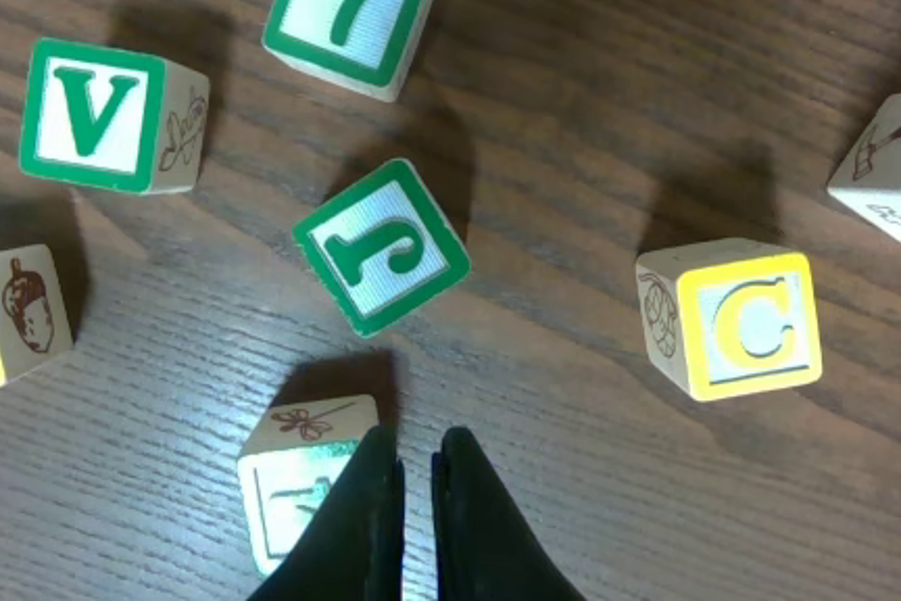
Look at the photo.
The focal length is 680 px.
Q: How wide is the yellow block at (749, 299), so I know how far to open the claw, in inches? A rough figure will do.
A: about 1 in
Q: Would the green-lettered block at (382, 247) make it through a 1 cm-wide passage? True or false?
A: false
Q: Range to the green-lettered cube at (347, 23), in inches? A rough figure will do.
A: about 6 in
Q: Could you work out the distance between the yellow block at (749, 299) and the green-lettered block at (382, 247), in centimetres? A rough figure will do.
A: about 8 cm
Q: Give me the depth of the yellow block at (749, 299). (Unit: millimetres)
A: about 148 mm
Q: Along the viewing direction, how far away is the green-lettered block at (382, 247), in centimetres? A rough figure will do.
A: about 15 cm
